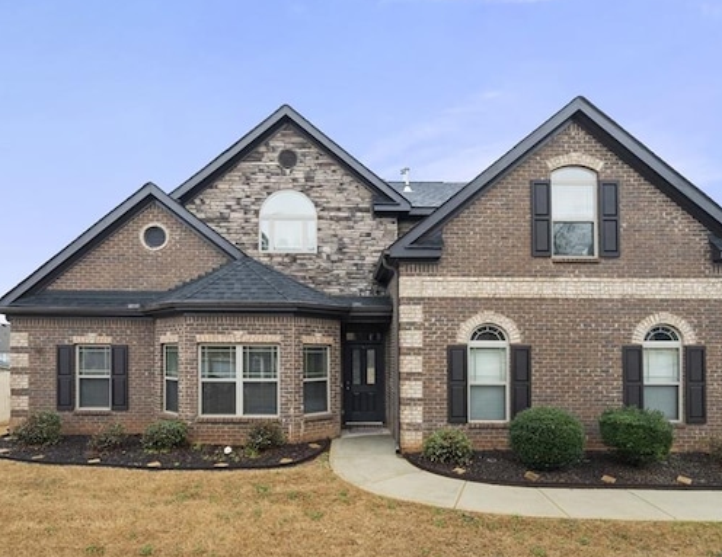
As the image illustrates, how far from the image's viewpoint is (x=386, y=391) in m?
14.2

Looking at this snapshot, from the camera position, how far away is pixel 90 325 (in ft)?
44.4

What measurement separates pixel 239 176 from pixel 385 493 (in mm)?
9904

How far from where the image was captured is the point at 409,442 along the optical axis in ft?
36.6

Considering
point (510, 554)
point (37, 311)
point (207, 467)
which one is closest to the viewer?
point (510, 554)

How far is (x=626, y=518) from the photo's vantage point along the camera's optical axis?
7678mm

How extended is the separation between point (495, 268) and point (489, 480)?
4.34 meters

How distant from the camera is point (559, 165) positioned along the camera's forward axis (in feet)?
37.8

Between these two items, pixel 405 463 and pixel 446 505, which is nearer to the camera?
pixel 446 505

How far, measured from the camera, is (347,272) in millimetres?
15074

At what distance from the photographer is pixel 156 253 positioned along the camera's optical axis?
14126 millimetres

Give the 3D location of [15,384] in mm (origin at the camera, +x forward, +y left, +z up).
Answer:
(13490, 8593, -2643)

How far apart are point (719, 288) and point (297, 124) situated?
1122 centimetres

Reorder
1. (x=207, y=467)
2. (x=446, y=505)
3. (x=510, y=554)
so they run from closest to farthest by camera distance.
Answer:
(x=510, y=554)
(x=446, y=505)
(x=207, y=467)

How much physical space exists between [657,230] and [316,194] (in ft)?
28.4

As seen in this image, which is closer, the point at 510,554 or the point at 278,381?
the point at 510,554

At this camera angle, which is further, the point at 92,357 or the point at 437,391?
the point at 92,357

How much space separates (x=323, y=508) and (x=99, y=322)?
8.44 metres

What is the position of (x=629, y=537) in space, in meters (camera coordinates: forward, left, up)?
(7.00, -3.56, -3.43)

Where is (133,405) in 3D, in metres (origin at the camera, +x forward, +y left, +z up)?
(13.54, 5.71, -3.18)

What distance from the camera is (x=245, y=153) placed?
15.2 meters

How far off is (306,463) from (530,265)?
20.4ft

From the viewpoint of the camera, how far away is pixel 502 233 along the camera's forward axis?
11.5m
